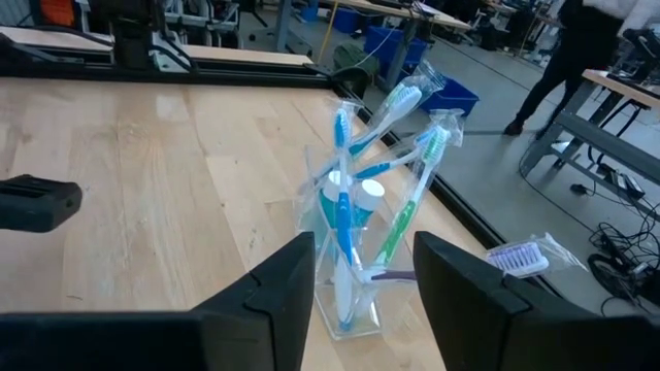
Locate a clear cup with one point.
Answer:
(347,294)

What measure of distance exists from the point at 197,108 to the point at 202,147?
0.352 feet

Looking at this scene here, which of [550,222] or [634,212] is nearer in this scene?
[550,222]

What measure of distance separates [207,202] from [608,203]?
10.214 ft

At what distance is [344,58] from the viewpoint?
301.4 centimetres

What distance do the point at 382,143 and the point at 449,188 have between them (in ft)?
0.507

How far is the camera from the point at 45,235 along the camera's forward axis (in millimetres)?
291

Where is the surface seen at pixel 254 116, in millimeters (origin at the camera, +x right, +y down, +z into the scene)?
(-126, -114, 542)

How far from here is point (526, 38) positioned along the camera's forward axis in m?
5.375

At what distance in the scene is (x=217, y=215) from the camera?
0.360 metres

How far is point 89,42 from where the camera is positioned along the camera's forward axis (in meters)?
0.558

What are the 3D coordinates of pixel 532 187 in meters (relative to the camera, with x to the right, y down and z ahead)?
(1.478, 0.002, 2.432)

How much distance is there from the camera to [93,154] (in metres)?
0.382

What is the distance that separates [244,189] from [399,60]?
2873mm

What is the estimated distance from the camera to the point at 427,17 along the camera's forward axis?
2.478m

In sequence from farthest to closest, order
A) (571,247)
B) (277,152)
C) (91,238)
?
(571,247)
(277,152)
(91,238)

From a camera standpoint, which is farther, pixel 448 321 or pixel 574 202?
pixel 574 202

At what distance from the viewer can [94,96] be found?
0.471 meters
